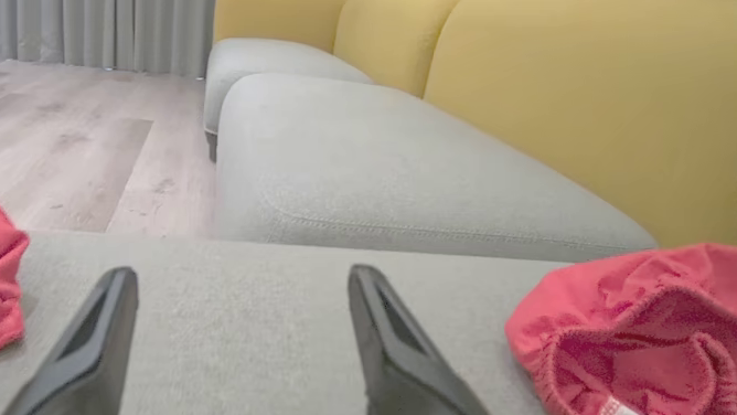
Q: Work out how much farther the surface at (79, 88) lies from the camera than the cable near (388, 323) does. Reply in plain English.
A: This photo doesn't show any cable.
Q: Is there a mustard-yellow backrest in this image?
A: yes
